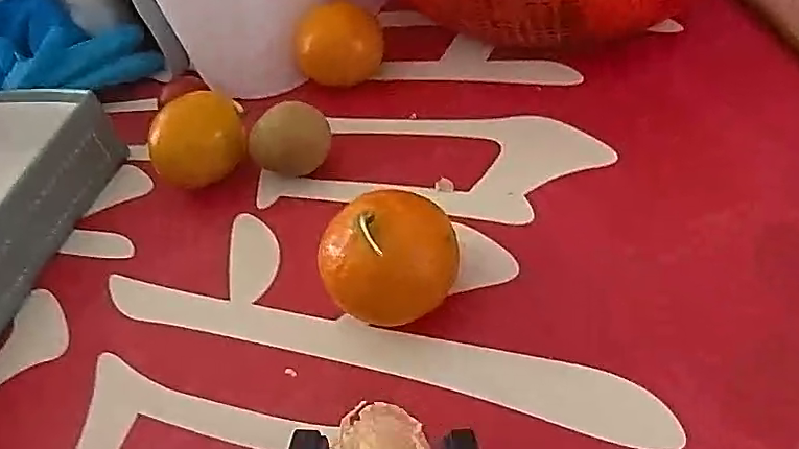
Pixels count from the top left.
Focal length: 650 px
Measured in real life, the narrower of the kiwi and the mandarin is the kiwi.
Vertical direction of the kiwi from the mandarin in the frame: up
